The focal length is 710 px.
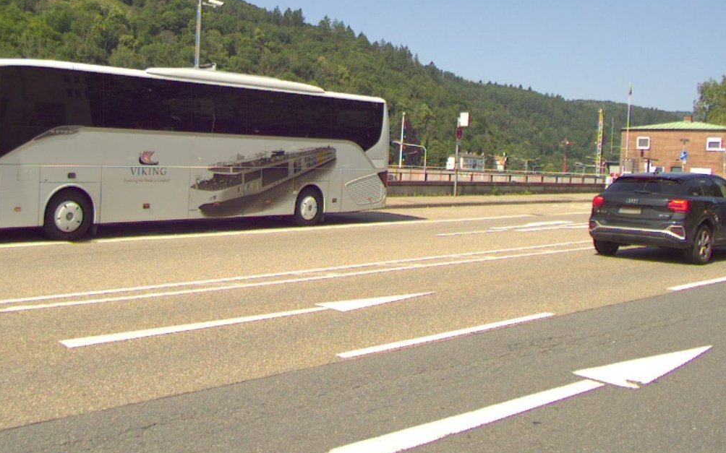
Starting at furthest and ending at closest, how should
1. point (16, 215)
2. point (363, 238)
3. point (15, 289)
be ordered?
point (363, 238) → point (16, 215) → point (15, 289)

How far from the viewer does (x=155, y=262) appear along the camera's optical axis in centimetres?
1019

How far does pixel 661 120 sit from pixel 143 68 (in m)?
79.2

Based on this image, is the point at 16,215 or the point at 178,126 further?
the point at 178,126

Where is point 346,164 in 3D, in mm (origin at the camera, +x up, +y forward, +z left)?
(1662, 19892, 478)

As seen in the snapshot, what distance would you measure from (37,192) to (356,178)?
9.51 m

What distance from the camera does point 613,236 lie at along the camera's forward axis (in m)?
14.2

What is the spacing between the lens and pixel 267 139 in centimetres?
1751

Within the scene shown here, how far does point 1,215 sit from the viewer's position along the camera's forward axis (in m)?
12.6

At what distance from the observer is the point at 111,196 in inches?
564

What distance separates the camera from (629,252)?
44.1ft

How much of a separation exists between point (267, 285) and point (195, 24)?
1514 centimetres

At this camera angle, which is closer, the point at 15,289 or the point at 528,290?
the point at 15,289

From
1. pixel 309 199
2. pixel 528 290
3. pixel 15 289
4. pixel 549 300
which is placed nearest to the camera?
pixel 15 289

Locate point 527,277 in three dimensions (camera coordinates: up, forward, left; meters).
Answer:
(-0.64, 10.23, -2.17)

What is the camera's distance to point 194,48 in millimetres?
21682

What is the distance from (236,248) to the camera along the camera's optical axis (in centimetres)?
1237

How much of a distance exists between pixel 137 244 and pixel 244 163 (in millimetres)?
5187

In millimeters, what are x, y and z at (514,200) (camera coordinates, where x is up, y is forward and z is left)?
(1114, 31612, -6265)

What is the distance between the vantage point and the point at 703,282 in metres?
10.4

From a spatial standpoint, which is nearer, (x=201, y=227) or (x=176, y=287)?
(x=176, y=287)

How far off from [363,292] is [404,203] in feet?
59.0

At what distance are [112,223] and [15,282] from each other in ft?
25.1
